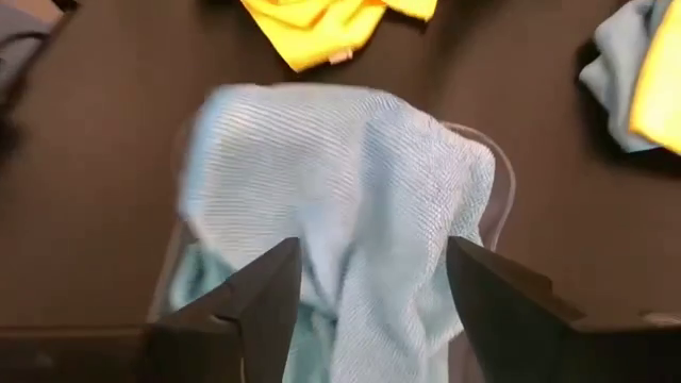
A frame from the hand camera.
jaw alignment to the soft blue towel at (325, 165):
1.8 cm to the left and 1.3 cm up
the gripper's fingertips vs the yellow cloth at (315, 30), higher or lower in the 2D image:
lower
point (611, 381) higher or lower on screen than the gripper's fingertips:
lower
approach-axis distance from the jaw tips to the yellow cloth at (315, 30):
23.8 cm
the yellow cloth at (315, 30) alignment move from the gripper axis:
3.4 cm to the left and 8.4 cm up
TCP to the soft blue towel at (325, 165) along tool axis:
5.4 cm
